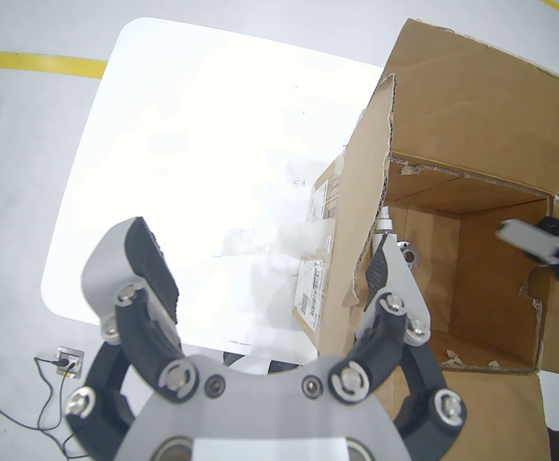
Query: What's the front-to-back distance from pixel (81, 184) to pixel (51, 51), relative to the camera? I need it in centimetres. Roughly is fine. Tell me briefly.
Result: Around 56 centimetres, I think.
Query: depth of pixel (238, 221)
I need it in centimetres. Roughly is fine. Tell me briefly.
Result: 41 centimetres, roughly.
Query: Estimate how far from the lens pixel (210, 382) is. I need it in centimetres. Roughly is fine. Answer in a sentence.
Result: I'd estimate 6 centimetres.
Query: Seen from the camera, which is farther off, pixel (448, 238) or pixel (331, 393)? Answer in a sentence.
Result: Pixel (448, 238) sits farther back.
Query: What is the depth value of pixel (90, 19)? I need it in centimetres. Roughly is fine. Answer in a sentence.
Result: It's roughly 97 centimetres from the lens.
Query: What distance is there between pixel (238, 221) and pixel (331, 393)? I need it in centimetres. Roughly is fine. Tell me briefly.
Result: Best guess: 36 centimetres.
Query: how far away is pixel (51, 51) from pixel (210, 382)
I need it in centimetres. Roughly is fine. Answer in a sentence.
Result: They're about 169 centimetres apart.
